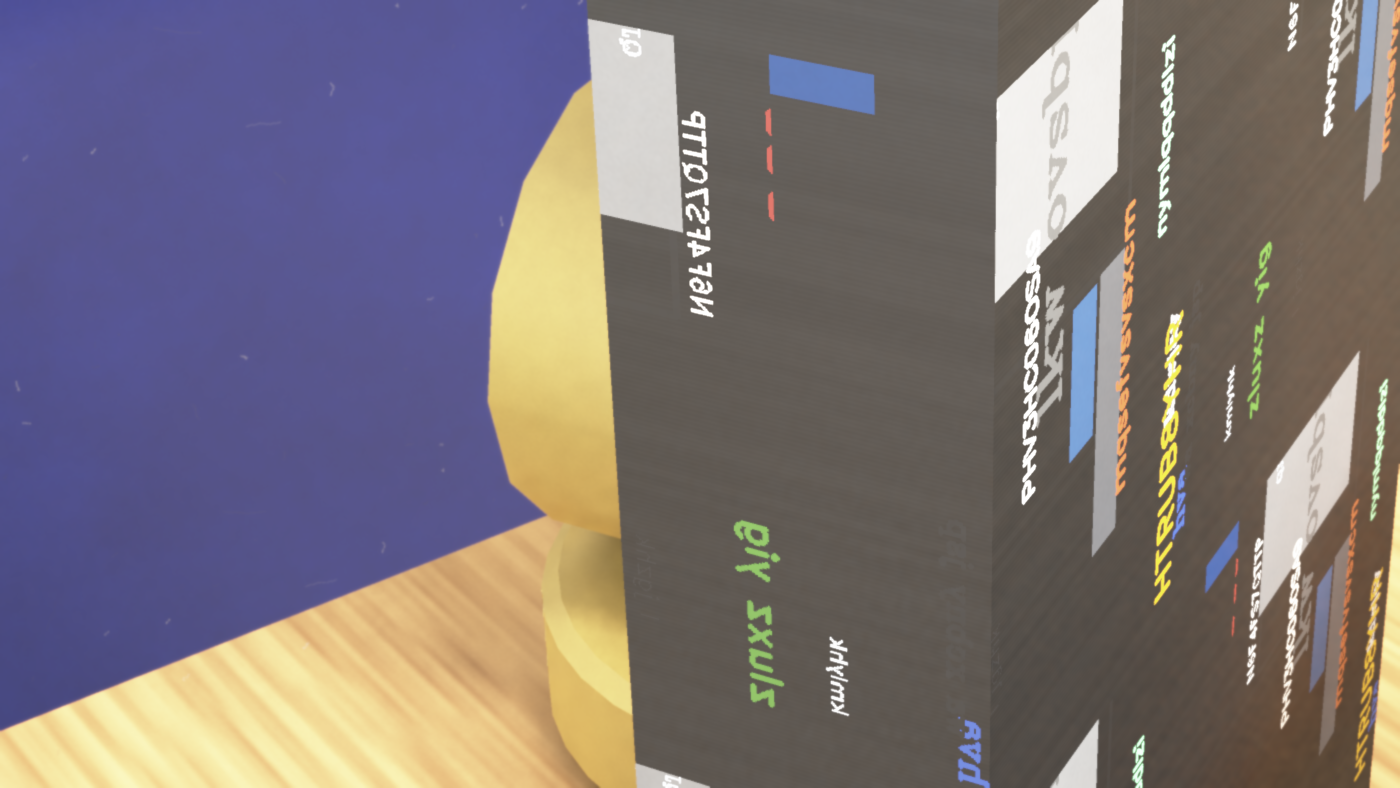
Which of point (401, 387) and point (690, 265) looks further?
point (401, 387)

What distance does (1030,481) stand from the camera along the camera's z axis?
39.2 centimetres

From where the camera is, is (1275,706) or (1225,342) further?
(1275,706)

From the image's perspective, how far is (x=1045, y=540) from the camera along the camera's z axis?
0.402 meters

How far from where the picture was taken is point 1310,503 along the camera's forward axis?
51.9cm

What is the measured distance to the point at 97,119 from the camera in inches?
36.03

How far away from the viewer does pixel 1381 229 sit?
520 mm

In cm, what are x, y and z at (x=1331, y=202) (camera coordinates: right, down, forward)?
(10.0, -3.0, 48.8)

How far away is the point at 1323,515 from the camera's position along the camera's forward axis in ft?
1.734

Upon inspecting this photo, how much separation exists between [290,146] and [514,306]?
13.40 inches

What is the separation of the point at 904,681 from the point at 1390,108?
16.0 cm

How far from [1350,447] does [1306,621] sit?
0.102ft

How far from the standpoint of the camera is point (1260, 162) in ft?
1.474

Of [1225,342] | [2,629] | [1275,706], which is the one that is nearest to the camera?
[1225,342]

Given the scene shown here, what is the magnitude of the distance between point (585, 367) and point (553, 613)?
0.073 m

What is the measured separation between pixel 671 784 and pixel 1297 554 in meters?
0.138

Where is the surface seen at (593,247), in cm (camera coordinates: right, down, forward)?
(-2.2, -3.0, 62.8)

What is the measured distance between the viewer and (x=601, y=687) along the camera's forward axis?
656 millimetres

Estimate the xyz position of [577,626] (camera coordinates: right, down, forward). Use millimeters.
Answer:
(-27, 51, 670)

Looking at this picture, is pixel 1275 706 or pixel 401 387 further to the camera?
pixel 401 387

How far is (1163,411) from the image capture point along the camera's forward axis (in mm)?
435

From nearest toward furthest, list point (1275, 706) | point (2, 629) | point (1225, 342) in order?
point (1225, 342), point (1275, 706), point (2, 629)

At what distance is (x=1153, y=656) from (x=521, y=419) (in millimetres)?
216
